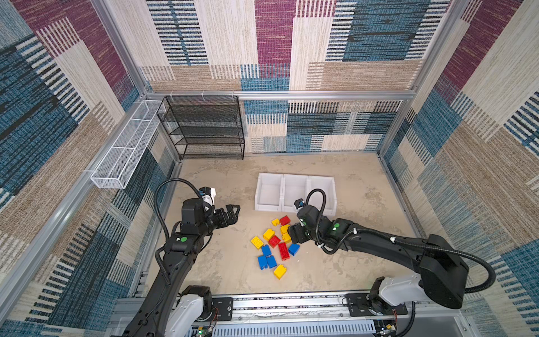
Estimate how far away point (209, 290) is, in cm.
70.1
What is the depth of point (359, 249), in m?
0.566
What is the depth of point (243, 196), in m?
1.049
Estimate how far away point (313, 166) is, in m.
1.192
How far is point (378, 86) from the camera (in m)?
0.960
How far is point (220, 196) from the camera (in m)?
1.048
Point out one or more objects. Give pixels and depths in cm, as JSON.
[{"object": "red lego", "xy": [273, 241], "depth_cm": 89.1}, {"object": "blue lego", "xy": [263, 263], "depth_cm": 82.4}, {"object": "blue lego", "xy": [266, 249], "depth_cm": 88.1}, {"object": "yellow lego", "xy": [269, 233], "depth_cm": 90.2}, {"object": "yellow lego", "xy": [257, 242], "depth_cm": 88.7}, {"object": "white wire mesh basket", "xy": [116, 170], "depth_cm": 71.2}]
